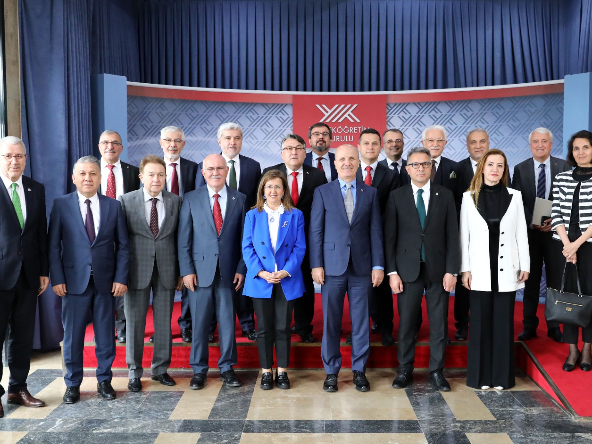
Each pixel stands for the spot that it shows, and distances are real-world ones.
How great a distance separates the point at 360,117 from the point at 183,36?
277 centimetres

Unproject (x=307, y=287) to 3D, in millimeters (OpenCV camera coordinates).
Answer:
(96, 556, 4385)

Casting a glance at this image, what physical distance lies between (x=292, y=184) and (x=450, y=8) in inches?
181

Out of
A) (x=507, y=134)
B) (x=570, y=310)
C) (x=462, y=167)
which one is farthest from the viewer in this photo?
(x=507, y=134)

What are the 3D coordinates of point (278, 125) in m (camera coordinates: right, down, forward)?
(-0.23, -1.31, 7.00)

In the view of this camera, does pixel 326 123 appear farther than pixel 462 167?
Yes

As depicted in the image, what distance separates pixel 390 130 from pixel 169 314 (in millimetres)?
2412

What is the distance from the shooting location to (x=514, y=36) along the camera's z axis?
7040 mm

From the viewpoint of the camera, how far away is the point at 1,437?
313 centimetres

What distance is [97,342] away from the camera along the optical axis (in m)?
3.70

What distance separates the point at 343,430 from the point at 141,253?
1881mm

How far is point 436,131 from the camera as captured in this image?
4355mm

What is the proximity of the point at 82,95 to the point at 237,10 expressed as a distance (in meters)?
2.90

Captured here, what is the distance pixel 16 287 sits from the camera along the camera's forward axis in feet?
11.4

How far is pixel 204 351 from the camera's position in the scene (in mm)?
3917

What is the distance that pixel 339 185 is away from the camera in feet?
12.6

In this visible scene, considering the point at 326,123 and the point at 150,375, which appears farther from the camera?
the point at 326,123

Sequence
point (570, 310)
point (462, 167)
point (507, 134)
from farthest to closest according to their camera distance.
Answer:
point (507, 134)
point (462, 167)
point (570, 310)

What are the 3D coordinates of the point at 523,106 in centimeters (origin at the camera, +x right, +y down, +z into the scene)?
(288, -147, 656)

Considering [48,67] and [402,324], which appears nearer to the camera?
[402,324]

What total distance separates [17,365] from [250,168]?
2.29 metres

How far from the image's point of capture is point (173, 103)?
6667 mm

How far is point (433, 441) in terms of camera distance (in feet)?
9.95
